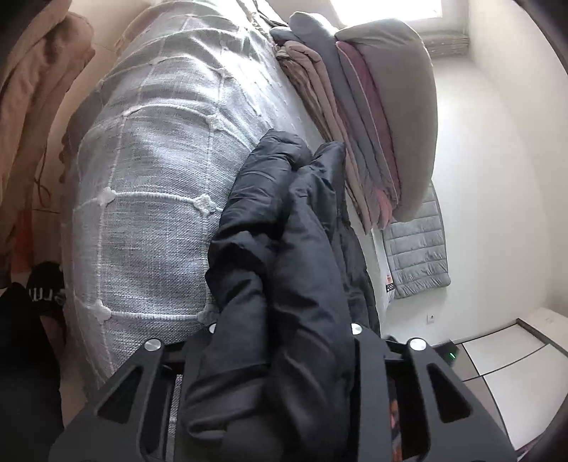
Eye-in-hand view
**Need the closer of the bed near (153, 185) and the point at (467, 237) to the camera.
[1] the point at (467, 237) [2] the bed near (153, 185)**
2

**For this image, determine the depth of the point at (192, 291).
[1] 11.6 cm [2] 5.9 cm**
1

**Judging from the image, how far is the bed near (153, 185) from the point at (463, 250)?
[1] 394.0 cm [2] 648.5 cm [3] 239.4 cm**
3

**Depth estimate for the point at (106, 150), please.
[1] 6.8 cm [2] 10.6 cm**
2

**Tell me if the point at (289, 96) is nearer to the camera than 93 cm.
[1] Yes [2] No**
1

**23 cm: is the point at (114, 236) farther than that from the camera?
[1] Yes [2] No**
2

